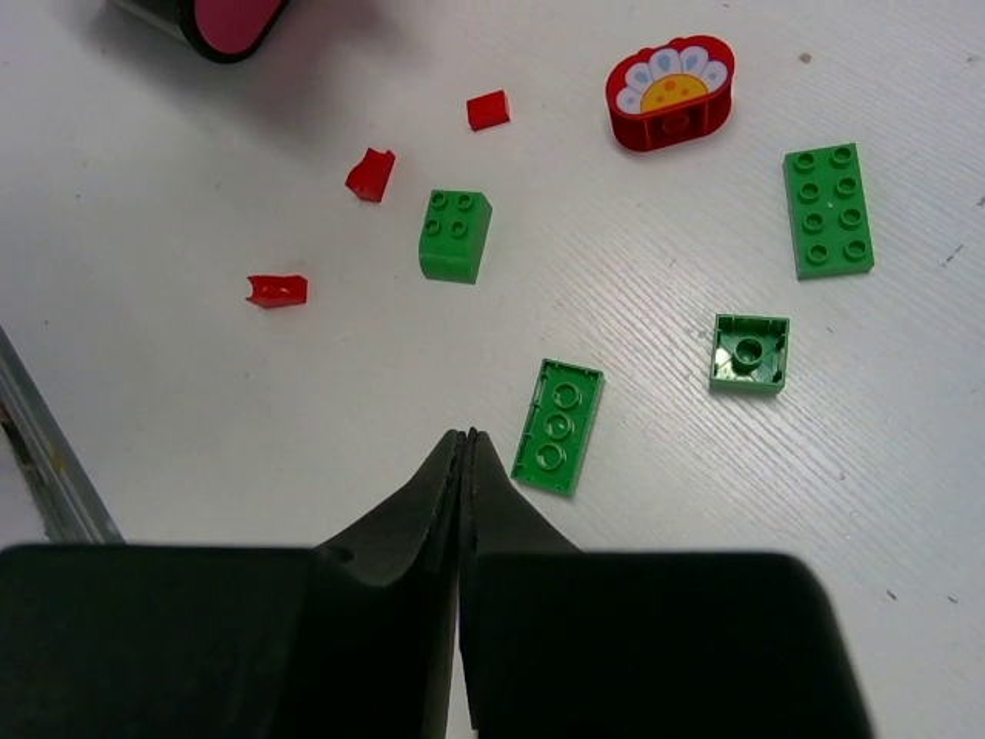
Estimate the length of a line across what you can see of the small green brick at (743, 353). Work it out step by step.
Physical size ~ 3.2 cm
Edge pixels: (713, 351), (785, 356)
Apparent size = sqrt((785 - 713)**2 + (356 - 351)**2) = 72 px
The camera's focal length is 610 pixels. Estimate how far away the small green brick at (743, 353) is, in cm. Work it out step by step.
Distance = focal length * physical size / apparent size = 610 * 3.2 / 72 = 27.1 cm
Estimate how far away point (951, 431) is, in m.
0.260
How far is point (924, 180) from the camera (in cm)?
28.4
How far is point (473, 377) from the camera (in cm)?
33.5
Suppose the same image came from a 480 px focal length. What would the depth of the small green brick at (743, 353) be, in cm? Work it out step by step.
Distance = focal length * physical size / apparent size = 480 * 3.2 / 72 = 21.3 cm
